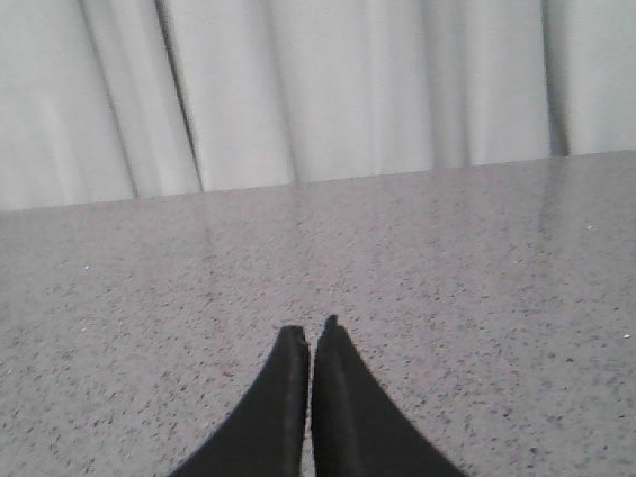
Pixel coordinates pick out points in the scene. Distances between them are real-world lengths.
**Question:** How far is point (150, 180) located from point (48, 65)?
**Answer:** 15.0 centimeters

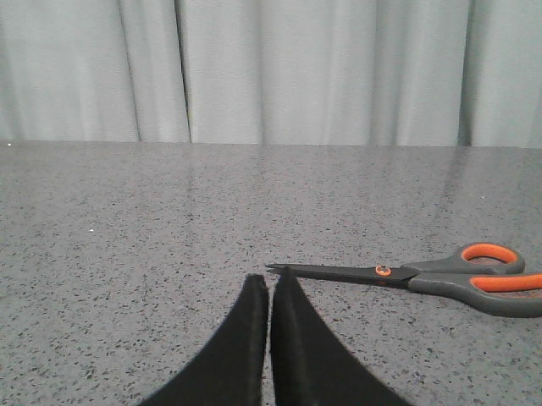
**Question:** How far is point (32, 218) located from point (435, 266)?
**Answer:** 33.6 centimeters

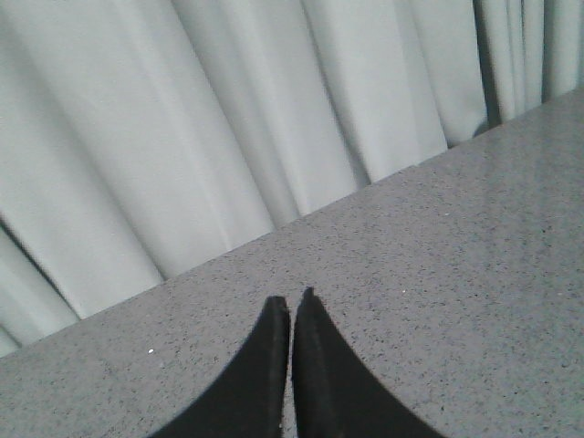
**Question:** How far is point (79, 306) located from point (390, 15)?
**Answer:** 50.6 centimeters

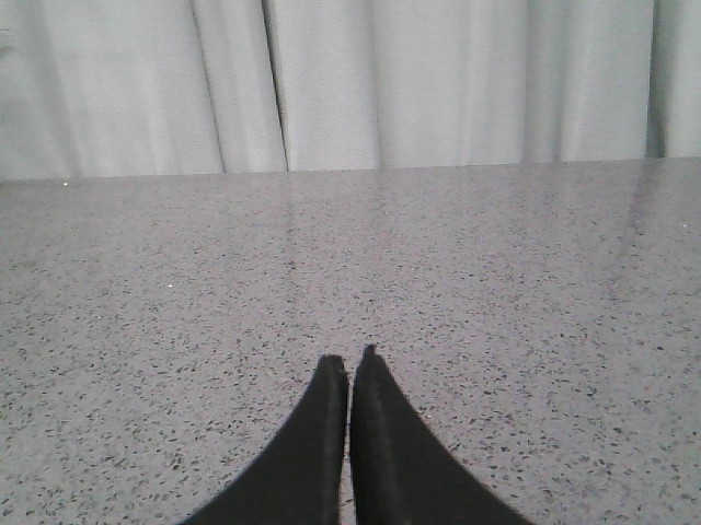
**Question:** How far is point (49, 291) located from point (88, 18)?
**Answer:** 33.0 centimeters

